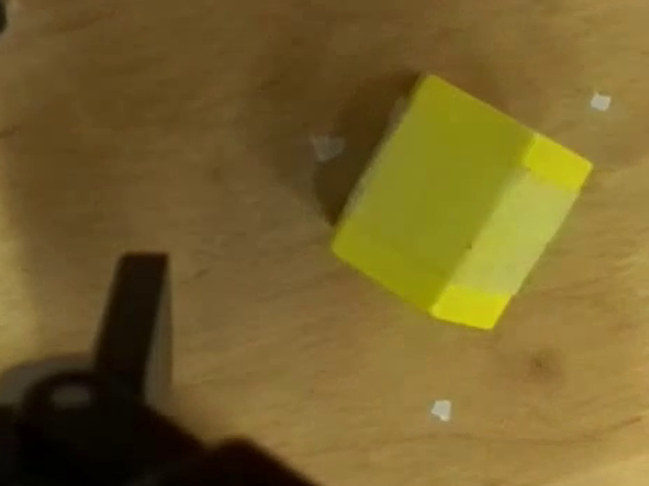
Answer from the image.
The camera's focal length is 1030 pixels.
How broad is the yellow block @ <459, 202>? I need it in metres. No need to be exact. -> 0.04 m
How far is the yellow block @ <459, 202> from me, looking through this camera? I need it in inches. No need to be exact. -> 8 in
